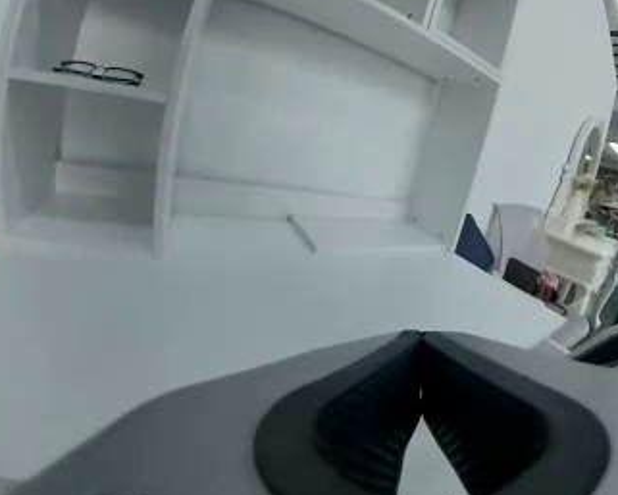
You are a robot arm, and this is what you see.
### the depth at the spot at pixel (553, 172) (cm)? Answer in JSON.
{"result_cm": 124.2}

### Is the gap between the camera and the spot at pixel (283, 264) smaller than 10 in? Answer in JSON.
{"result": false}

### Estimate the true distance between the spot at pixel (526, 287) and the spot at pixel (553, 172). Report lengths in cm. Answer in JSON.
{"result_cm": 77.2}

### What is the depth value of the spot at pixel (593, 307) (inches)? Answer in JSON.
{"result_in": 52.5}

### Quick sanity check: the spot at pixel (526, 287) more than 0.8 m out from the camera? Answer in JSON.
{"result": true}

